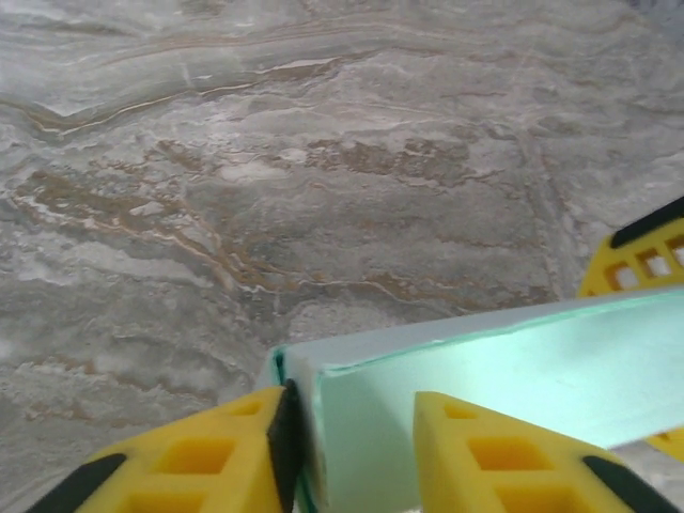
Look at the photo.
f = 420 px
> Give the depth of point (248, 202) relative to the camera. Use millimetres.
244 mm
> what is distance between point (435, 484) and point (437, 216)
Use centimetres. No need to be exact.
21 cm
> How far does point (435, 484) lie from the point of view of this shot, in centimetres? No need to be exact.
7 cm
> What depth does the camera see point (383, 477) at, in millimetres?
90 mm
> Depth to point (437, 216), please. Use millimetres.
270 mm
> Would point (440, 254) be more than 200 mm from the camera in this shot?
yes
